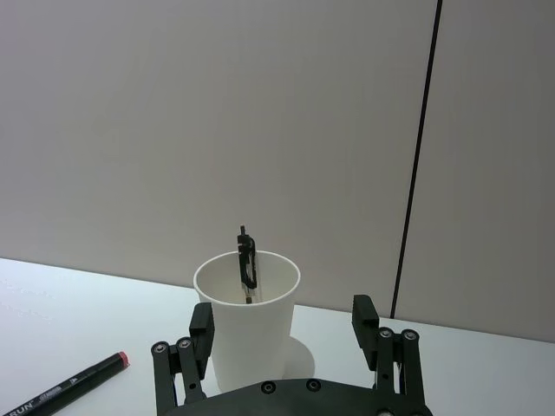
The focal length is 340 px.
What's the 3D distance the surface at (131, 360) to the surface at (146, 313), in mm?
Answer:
74 millimeters
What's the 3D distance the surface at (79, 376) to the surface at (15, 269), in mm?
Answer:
293 millimeters
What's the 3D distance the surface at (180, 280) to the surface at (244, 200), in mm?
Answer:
159 millimeters
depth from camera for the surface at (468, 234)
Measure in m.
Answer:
0.354 meters
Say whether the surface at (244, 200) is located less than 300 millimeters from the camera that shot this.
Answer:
No
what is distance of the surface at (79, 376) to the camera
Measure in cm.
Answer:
30.6 centimeters
